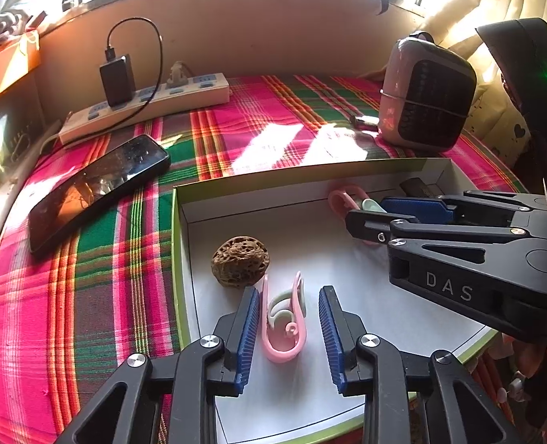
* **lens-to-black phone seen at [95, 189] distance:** 17.6 cm.
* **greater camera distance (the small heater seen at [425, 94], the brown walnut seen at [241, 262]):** The small heater.
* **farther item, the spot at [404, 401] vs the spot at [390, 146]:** The spot at [390, 146].
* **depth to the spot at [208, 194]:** 15.3 cm.
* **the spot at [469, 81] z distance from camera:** 17.4 cm.
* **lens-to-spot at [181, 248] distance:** 13.1 cm.
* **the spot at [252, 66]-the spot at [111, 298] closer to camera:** The spot at [111, 298].
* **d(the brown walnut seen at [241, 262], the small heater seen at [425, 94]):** 24.0 cm.
